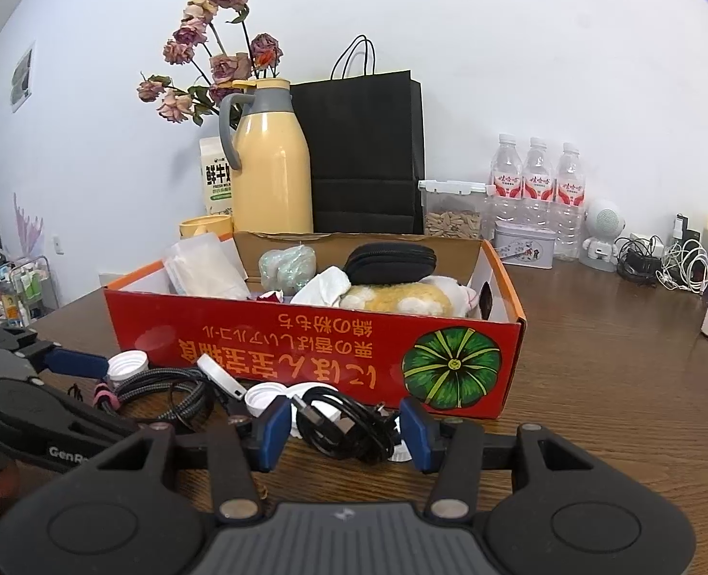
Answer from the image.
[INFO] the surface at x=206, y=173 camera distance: 653mm.
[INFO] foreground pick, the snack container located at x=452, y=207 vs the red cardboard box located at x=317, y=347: The red cardboard box.
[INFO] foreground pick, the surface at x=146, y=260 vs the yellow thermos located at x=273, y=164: The yellow thermos located at x=273, y=164.
